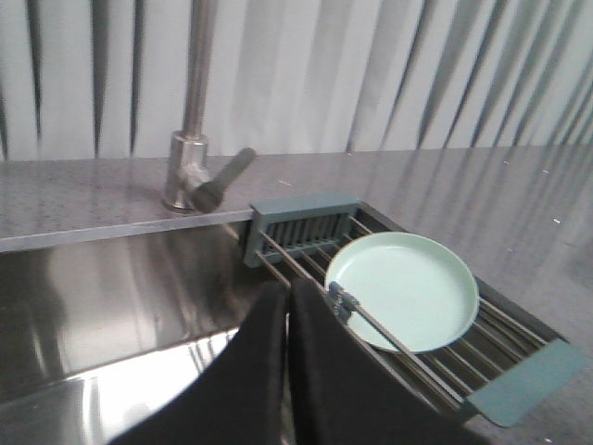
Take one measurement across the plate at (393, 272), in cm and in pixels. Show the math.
True span ~ 17.9 cm
Endpoints: (352, 242), (467, 327)
Apparent span = sqrt((467 - 352)**2 + (327 - 242)**2) = 143 px
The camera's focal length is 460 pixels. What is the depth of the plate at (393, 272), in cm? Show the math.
Depth = focal length * true span / apparent span = 460 * 17.9 / 143 = 57.6 cm
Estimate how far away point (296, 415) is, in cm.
10.0
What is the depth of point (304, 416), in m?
0.080
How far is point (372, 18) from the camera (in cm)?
79.7
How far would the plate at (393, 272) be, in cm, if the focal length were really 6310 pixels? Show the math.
Depth = focal length * true span / apparent span = 6310 * 17.9 / 143 = 789.9 cm
